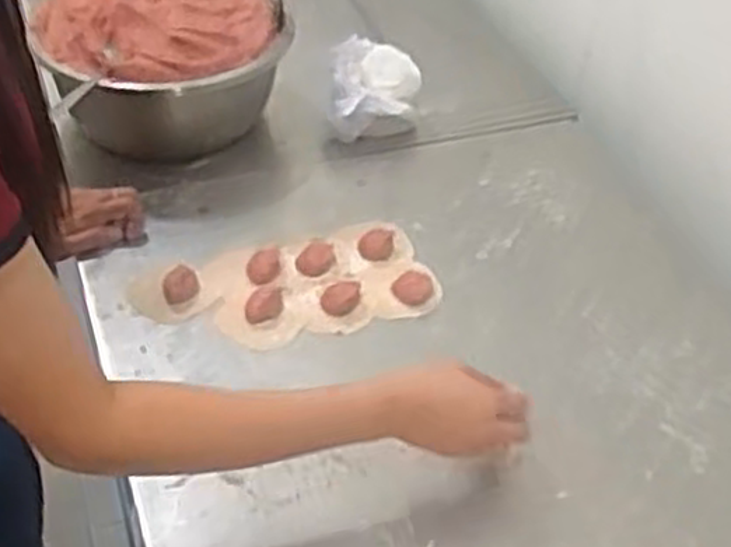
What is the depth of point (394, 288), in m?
0.977
